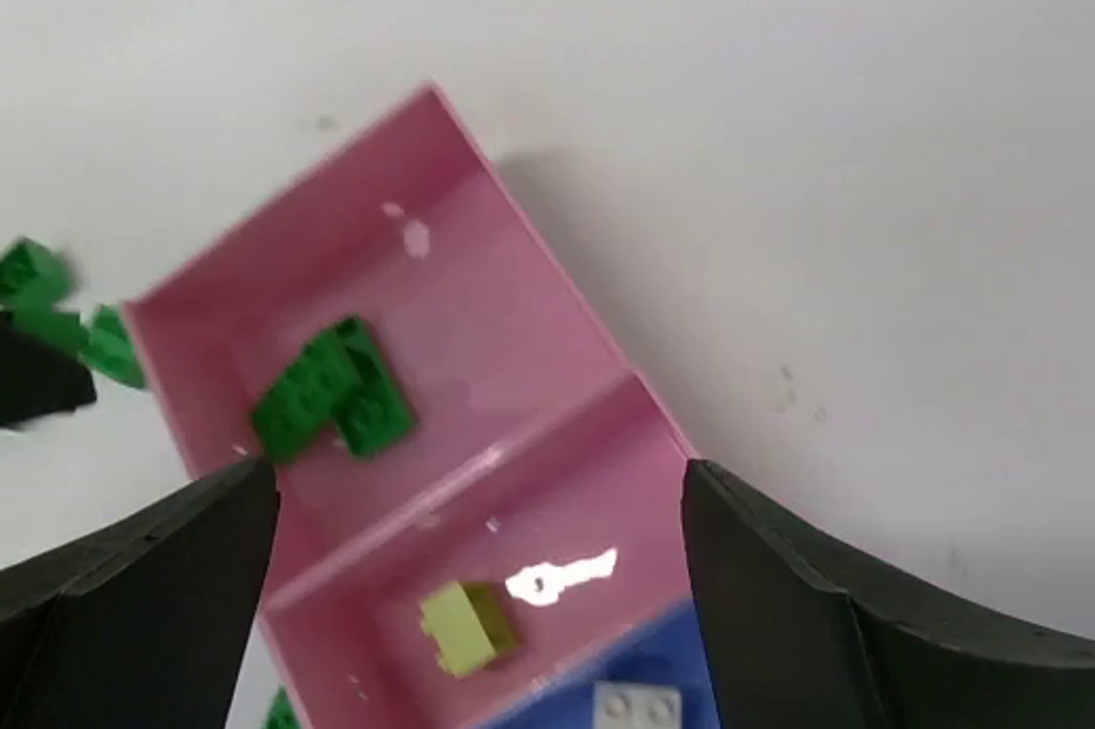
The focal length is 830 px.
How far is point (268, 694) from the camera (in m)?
0.37
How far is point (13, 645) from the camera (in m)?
0.07
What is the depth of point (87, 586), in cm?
8.6
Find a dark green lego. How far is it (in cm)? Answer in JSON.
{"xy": [28, 279], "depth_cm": 44.3}
